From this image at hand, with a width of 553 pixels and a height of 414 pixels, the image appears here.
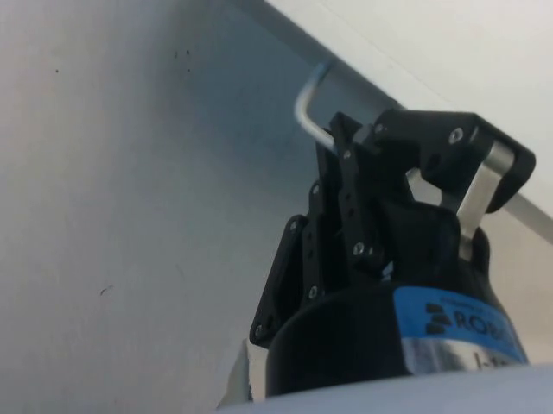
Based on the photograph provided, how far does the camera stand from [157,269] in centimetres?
54.1

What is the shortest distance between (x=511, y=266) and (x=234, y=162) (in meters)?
0.301

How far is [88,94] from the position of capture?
1.665ft

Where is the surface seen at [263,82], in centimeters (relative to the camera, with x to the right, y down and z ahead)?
(-1.5, -12.9, 50.6)

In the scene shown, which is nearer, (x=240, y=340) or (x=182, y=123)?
(x=182, y=123)

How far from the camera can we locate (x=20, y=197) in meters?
0.527

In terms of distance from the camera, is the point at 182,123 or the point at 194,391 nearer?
the point at 182,123

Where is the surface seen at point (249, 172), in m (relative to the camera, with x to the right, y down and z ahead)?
(-0.029, -0.043, 0.523)

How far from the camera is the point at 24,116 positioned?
1.679ft

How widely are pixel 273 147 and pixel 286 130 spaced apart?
0.069ft

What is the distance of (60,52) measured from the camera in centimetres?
50.0

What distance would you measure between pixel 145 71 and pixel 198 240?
0.172 metres

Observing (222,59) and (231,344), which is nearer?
(222,59)

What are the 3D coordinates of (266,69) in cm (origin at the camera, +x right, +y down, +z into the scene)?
(-1.1, -14.1, 50.4)

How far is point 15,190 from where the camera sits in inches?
20.69

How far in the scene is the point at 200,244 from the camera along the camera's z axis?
0.536 meters

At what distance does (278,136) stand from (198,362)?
0.253 meters

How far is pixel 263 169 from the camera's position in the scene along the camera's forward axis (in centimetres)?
52.2

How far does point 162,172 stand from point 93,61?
0.395 ft

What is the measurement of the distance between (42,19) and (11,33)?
1.29 inches

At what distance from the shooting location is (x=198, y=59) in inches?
19.76
